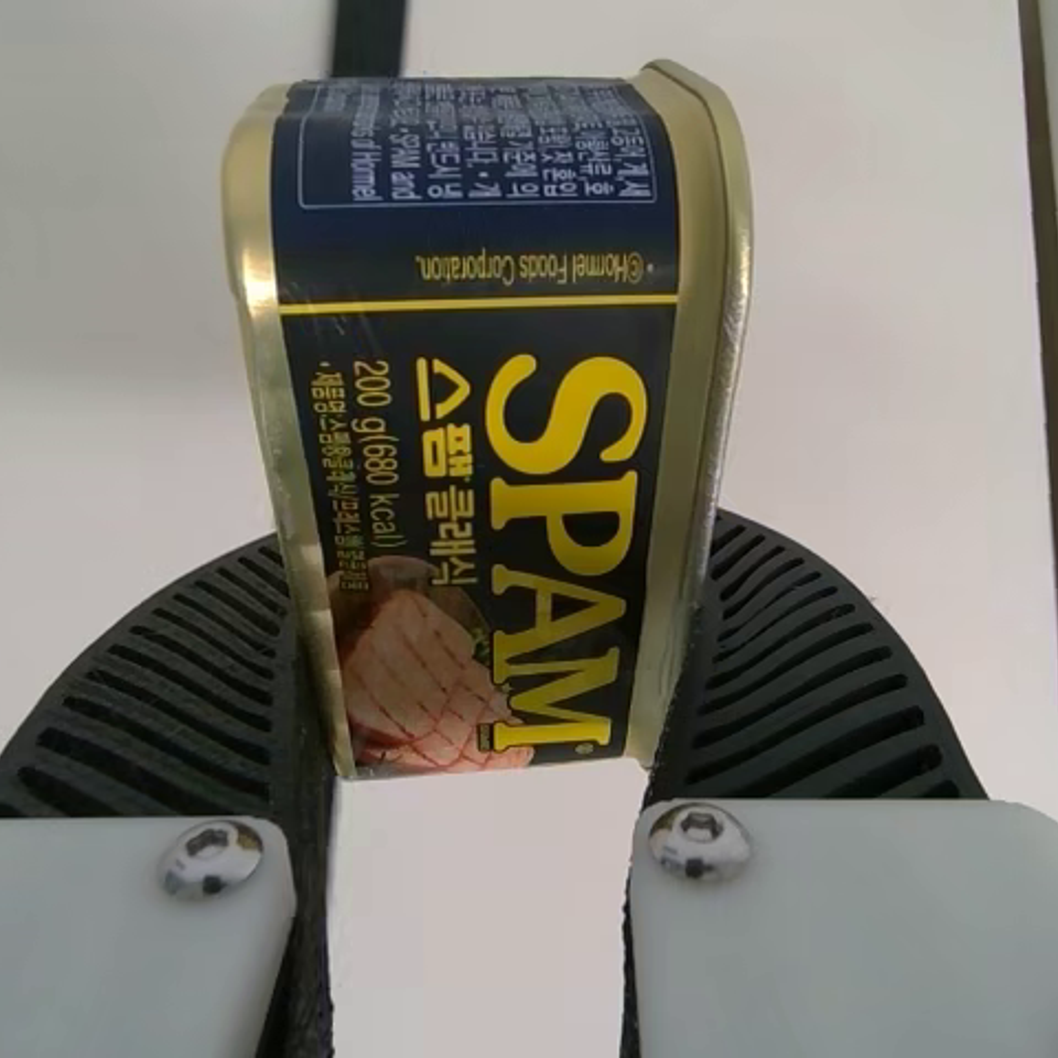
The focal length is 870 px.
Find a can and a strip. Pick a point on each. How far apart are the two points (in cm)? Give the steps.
Can: at (488, 419), depth ≈ 8.3 cm
Strip: at (371, 38), depth ≈ 28.5 cm
Offset across the image ≈ 16.3 cm
Depth offset = 28.5 − 8.3 = 20.2 cm
Straight-line distance = √(offset across the image² + depth offset²) = √(16.3² + 20.2²) = 26.0 cm
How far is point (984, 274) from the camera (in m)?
0.380
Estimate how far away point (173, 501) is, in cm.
24.4
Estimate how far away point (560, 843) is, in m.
0.273
